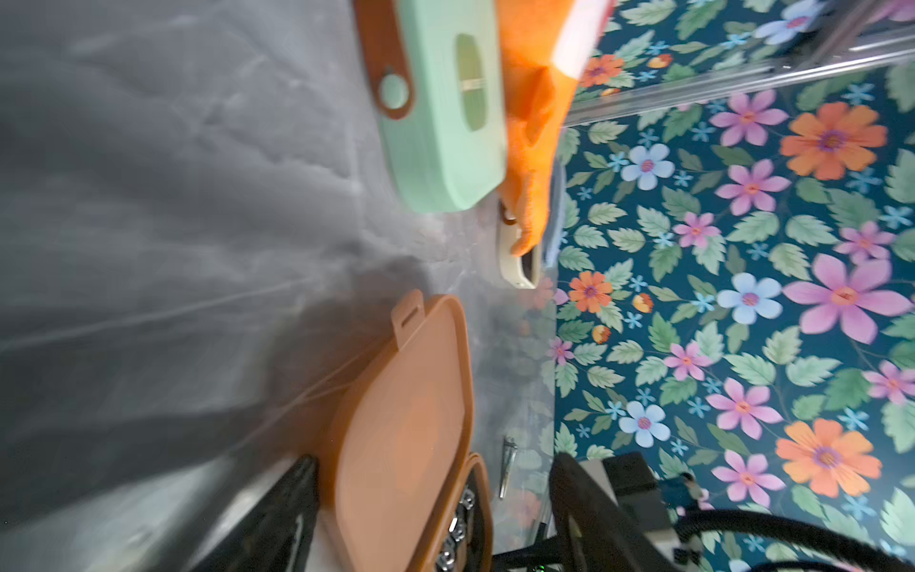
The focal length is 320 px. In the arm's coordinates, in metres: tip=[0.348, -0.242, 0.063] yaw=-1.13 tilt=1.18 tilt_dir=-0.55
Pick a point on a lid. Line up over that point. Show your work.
Lid: at (405, 425)
Going straight down, the gripper lands at: (367, 449)
Error right in the image ≈ 0.023 m
Error up in the image ≈ 0.000 m
Image right, in the arm's axes = (cos(yaw), sin(yaw)) = (cos(-1.13), sin(-1.13)) = (0.427, -0.904)
Image up, in the arm's axes = (-sin(yaw), cos(yaw)) = (0.904, 0.427)
Move = error right · image right + error up · image up = 0.023 · (0.427, -0.904) + 0.000 · (0.904, 0.427) = (0.010, -0.021) m
New position = tip + move = (0.348, -0.242) + (0.010, -0.021) = (0.358, -0.263) m
Length of the move = √(0.010² + (-0.021)²) = 0.023 m
Already lined up (within 0.02 m)? 0.023 ≥ 0.02, so no
